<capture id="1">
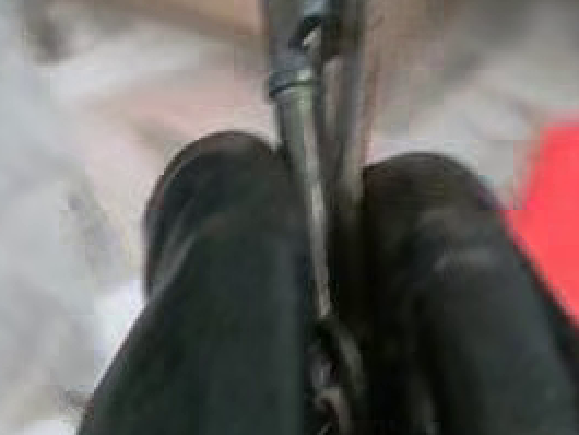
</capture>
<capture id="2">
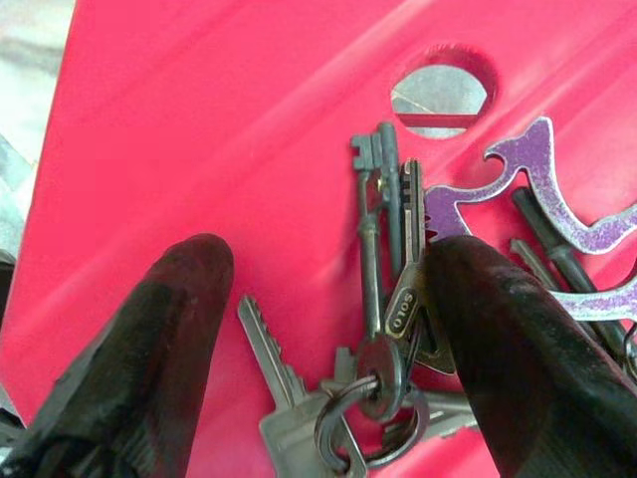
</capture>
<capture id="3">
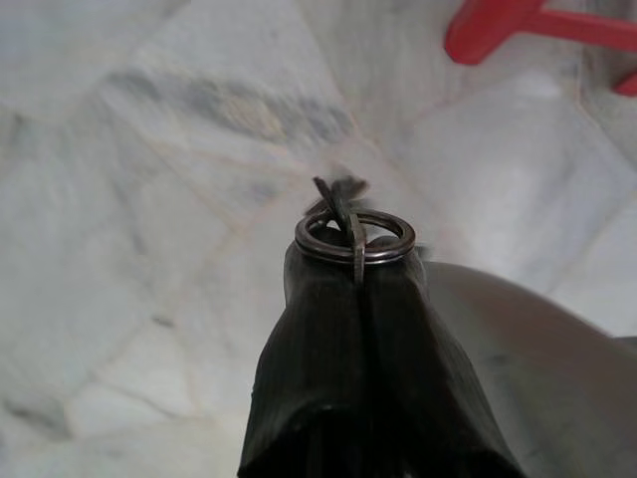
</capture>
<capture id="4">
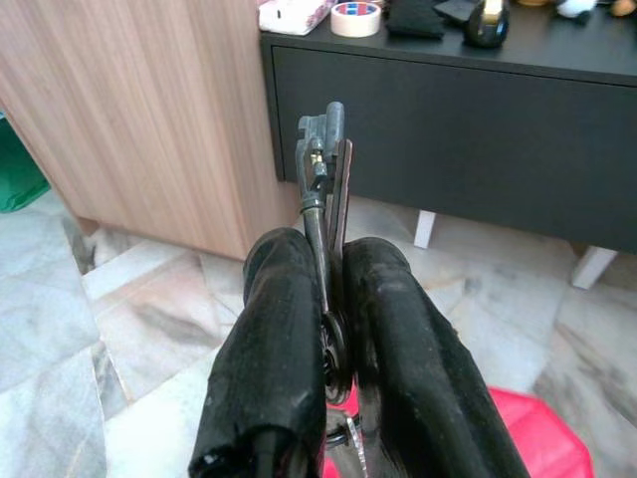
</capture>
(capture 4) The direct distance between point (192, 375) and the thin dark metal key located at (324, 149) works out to 89.8 centimetres.
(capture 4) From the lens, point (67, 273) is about 111.1 centimetres away.
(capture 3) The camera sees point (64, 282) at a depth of 64.2 centimetres.
